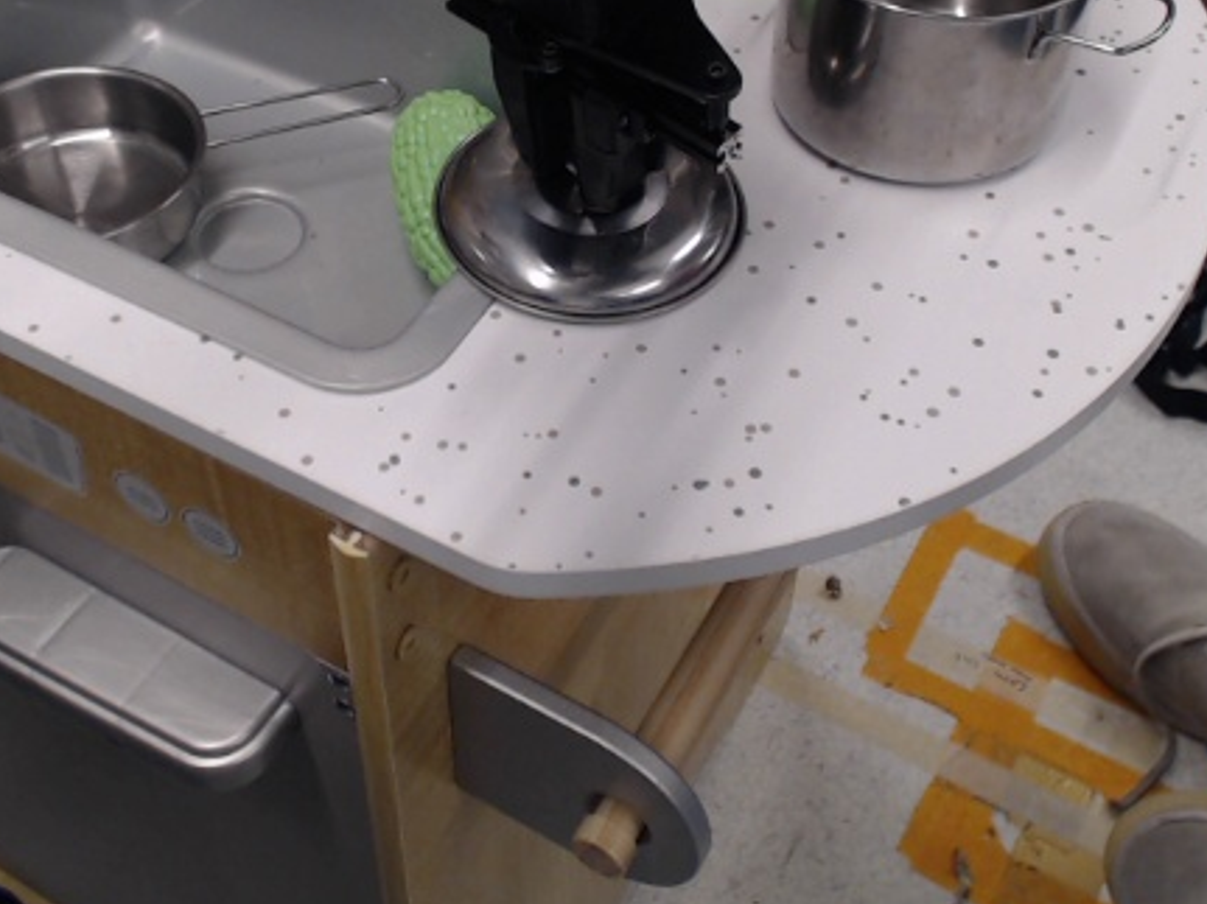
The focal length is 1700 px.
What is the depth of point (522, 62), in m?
0.461
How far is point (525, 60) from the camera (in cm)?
46.1
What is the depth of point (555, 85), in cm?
48.3
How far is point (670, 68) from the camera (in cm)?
42.8
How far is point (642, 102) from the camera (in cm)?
44.6
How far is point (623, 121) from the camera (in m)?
0.444
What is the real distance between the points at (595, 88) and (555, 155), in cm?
5.0
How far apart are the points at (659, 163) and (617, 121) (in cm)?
4.5
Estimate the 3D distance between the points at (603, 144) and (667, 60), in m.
0.035
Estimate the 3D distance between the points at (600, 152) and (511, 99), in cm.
3.4
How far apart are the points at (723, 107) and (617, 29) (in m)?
0.035
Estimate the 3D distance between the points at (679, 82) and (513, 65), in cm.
5.7
